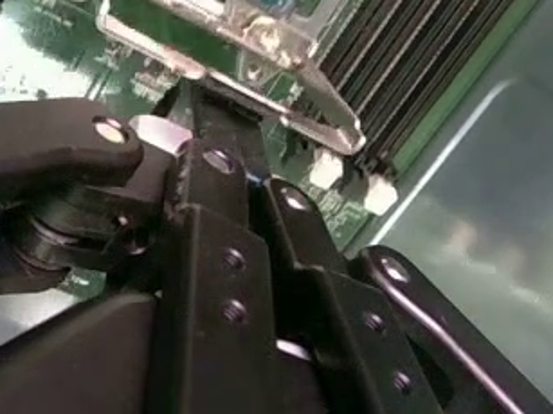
(1) Range to pixel (11, 263)? [centimetres]
Solution: It's about 10 cm away.
(2) Tell me if pixel (418, 207) is beyond 10 cm from the camera. (Y/N)
Solution: Y
(3) Say the depth of pixel (472, 211). [centimetres]
Solution: I'd estimate 21 cm.
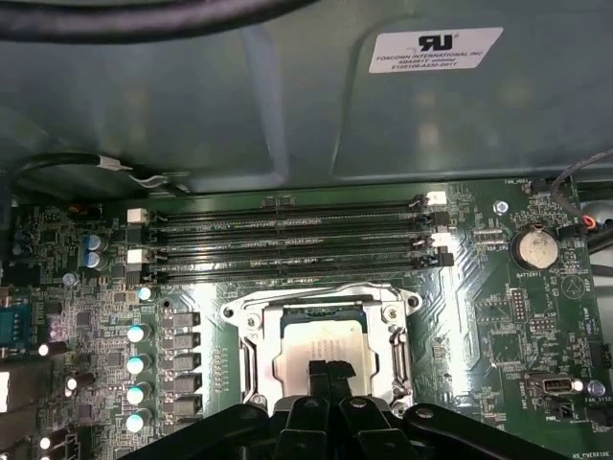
(4) Range to pixel (495, 208)? [centimetres]
Solution: It's about 20 cm away.
(5) Tell me if pixel (54, 353) is beyond 8 cm from the camera. (Y/N)
Solution: Y
(6) Say the depth of pixel (36, 315). [centimetres]
Solution: I'd estimate 19 cm.
